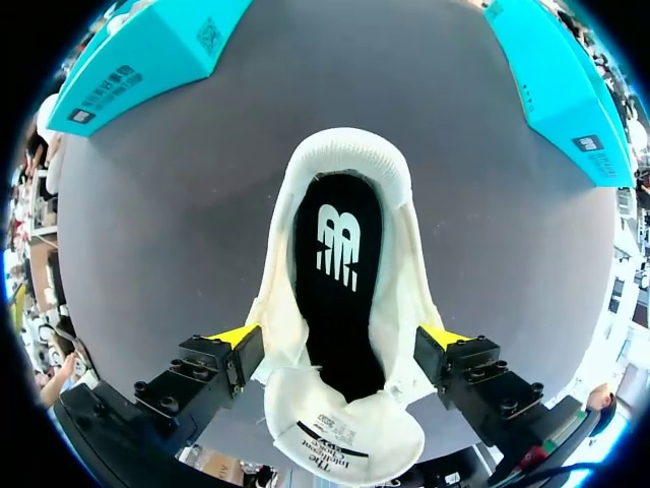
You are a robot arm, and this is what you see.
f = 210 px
The black insole at (341, 296) sits 15cm from the camera.
From where the picture was taken, point (481, 230) is about 19cm away.
As far as I can tell, point (507, 353) is 22cm from the camera.
From where the picture was taken, point (501, 321) is about 21cm away.
